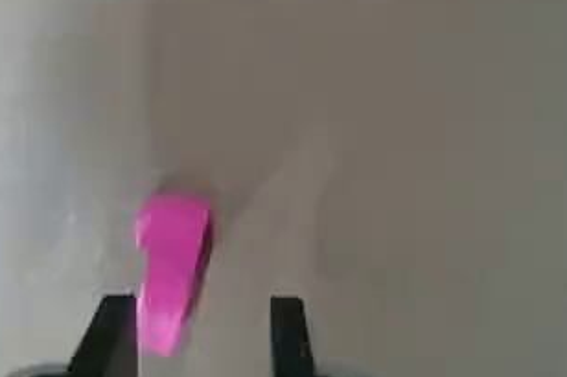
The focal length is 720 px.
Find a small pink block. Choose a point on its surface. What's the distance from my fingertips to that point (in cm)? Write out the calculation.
Where the fingertips would meet: pixel (204, 333), depth ≈ 15.6 cm
Small pink block: pixel (175, 219), depth ≈ 17.0 cm
Forward = object depth - fingertip depth = 17.0 - 15.6 = 1.4 cm
Right of the fingertips ≈ -0.8 cm
Down from the fingertips ≈ -2.3 cm
Total distance = sqrt(forward^2 + right^2 + down^2) = sqrt(1.4^2 + (-0.8)^2 + (-2.3)^2) = 2.8 cm
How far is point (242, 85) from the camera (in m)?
0.167
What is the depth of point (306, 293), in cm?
17.9
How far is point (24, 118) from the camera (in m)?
0.174
